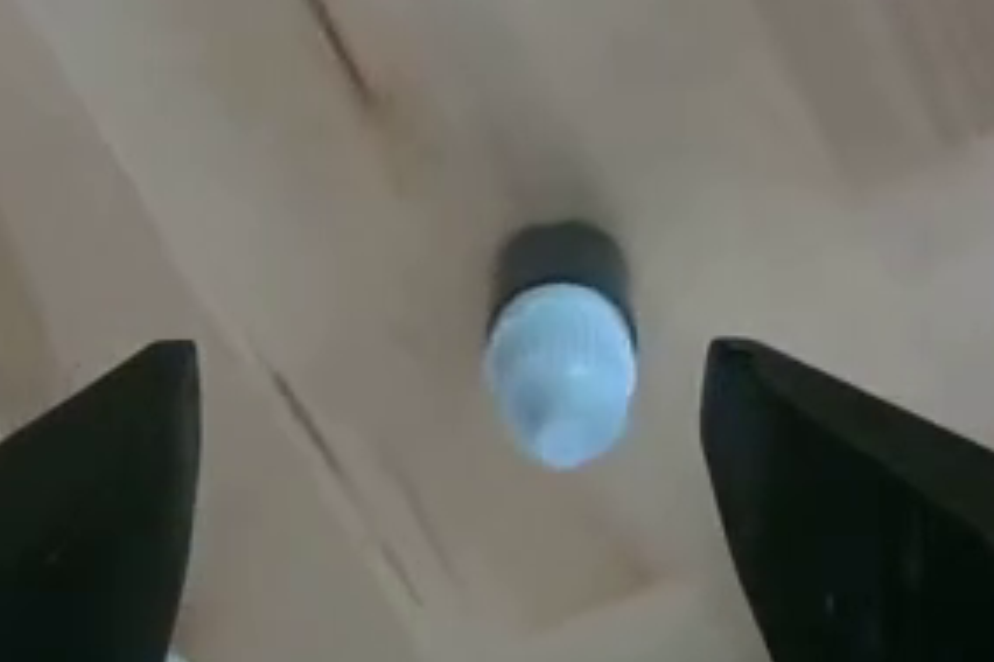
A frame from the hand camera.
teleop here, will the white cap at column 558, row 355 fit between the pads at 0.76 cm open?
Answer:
No.
